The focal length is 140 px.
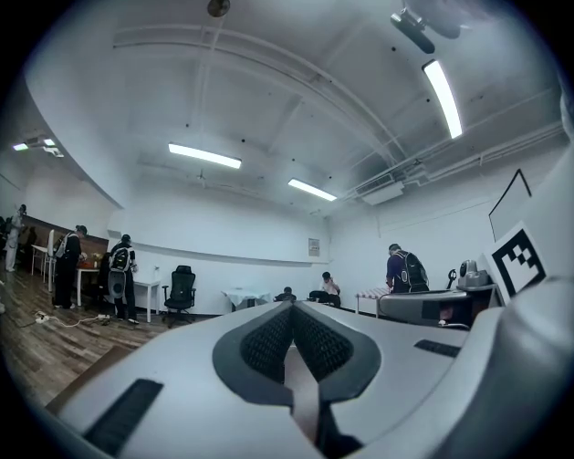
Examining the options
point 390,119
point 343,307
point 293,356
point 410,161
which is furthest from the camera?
point 343,307

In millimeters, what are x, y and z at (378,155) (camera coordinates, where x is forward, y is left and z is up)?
(2526, -2015, 1658)

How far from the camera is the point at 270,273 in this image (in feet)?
12.220

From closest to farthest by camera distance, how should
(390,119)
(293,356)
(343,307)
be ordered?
(293,356)
(390,119)
(343,307)

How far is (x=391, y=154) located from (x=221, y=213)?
4212 mm

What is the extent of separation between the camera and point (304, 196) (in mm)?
4290

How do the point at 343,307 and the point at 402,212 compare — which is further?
the point at 343,307

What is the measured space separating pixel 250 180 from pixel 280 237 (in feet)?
6.020

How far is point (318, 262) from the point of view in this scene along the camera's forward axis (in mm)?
4481

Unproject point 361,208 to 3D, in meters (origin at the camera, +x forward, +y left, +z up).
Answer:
(3.963, -2.326, 0.662)

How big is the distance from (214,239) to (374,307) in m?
4.469

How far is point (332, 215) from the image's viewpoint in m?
4.952

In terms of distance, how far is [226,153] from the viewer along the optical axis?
2.726m

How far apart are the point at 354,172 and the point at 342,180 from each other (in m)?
0.419

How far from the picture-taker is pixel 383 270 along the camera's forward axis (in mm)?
3048

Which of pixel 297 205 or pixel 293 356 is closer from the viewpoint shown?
pixel 293 356

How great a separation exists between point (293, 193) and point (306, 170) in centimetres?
105.1

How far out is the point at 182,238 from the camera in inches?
112.11

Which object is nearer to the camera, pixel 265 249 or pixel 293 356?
pixel 293 356

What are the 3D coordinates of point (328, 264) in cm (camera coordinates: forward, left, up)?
(469.5, -145.3, -123.2)

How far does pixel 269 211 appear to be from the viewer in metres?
4.100

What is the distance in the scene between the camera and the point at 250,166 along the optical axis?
310.1 cm

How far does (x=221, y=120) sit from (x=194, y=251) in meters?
2.830
